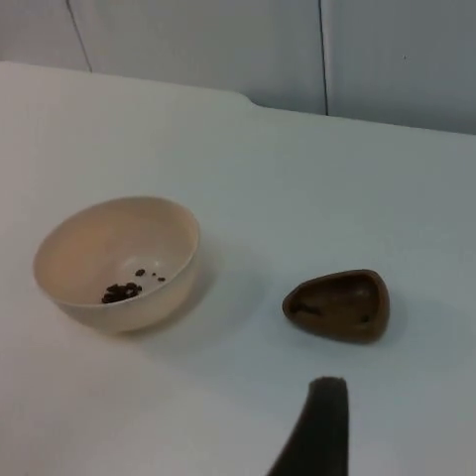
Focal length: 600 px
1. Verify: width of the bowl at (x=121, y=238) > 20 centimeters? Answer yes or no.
no
